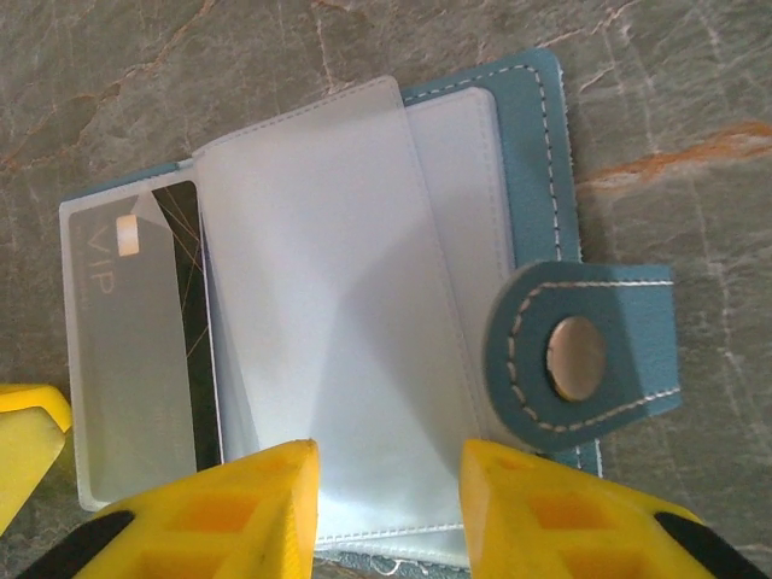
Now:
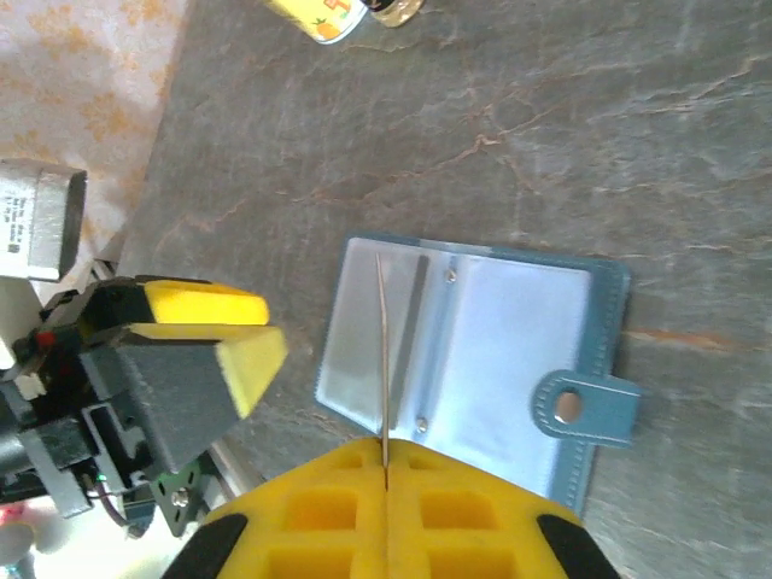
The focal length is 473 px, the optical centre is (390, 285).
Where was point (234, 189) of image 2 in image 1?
out of view
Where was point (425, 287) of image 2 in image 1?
[201, 237]
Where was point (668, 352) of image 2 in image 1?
[677, 190]
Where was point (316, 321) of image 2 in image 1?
[61, 368]
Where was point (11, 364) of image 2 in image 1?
out of view
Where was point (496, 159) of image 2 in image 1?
out of view
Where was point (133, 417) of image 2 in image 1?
out of view
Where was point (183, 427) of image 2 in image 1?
out of view
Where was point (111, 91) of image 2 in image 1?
out of view
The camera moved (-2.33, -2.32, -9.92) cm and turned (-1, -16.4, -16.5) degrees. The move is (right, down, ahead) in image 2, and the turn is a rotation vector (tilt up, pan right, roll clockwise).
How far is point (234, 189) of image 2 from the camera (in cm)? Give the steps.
Match in image 1: out of view, so can't triangulate
Estimated depth ≈ 39.0 cm
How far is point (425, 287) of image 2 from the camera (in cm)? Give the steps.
Match in image 1: (201, 237)
Lens distortion: small
Without the rotation = (201, 237) rotated by (1, 16.4, 16.5) degrees = (364, 202)
Disparity in y = 202 − 287 = -85 px
Pixels from centre = 202 − 285 = -83 px
Depth = (focal length × move down − pixels from centre × move ahead) ÷ disparity = (473 × (-2.32) − (-83) × (-9.92)) ÷ (-85) = (-1097.36 − 823.36) ÷ (-85) = -1920.72 ÷ (-85) = 22.6 cm
